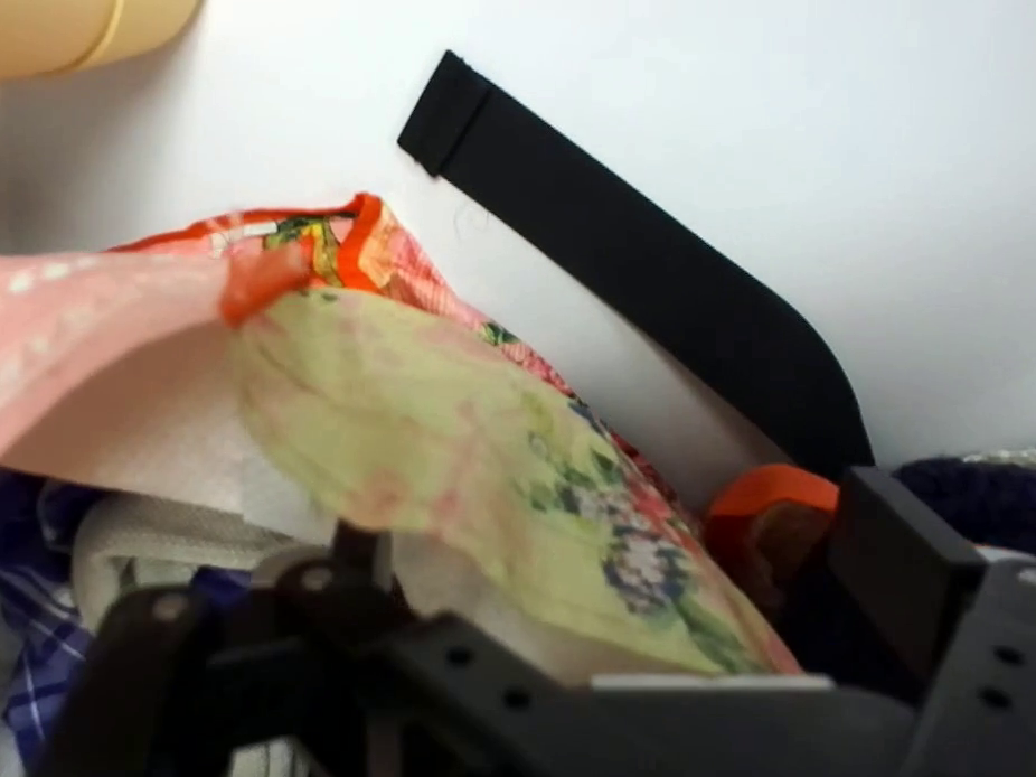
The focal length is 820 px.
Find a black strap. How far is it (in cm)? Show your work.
Position in the image: (474, 136)
Edge pixels: (424, 93), (868, 442)
Apparent span = √((868 − 424)² + (442 − 93)²) = 565 px
Physical span ≈ 19.9 cm
Depth = focal length × physical span ÷ apparent span = 820 × 19.9 ÷ 565 = 28.9 cm
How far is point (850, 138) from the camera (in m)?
0.251
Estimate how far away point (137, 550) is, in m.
0.254
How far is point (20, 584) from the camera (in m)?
0.302
